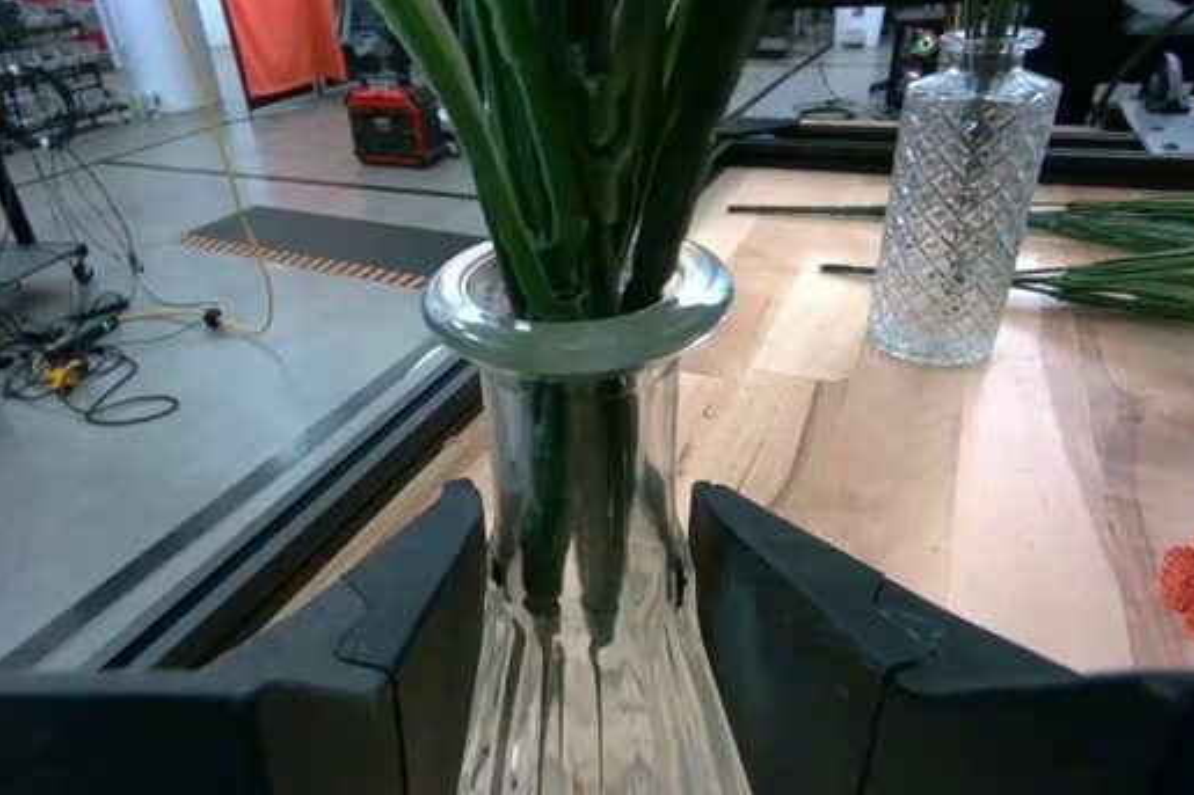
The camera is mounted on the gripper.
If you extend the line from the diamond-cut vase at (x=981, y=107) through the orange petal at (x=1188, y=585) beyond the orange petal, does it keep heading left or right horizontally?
Right.
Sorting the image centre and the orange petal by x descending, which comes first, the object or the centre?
The object.
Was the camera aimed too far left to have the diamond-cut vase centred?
Yes.
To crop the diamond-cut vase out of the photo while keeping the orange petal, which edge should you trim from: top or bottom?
Top.
